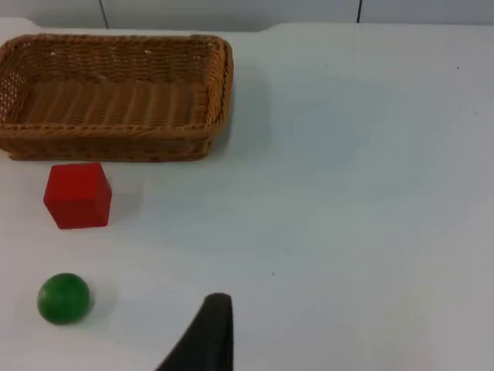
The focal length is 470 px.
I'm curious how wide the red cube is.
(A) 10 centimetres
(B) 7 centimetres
(B) 7 centimetres
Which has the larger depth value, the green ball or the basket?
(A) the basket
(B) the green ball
(A) the basket
